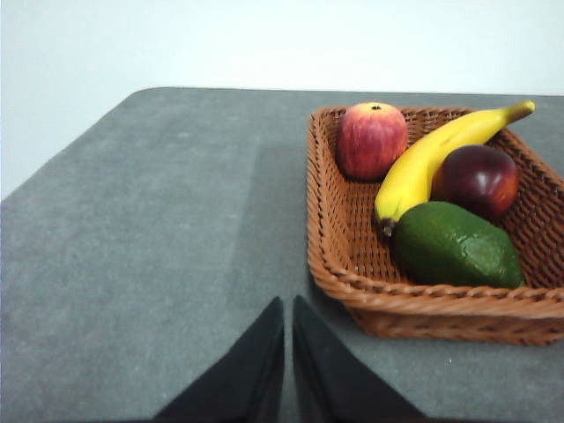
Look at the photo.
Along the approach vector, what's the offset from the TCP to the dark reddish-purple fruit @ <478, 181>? 0.198 meters
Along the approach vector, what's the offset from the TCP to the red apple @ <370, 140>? 0.270 meters
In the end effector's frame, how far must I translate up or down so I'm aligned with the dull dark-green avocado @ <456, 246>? down: 0.039 meters
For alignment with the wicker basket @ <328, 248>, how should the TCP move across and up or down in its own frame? right: 0.022 meters and down: 0.032 meters
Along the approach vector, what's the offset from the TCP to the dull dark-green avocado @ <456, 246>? 0.126 meters
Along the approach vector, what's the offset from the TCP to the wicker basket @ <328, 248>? 0.109 meters
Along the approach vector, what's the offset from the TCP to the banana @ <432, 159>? 0.248 meters
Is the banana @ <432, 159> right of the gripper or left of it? right
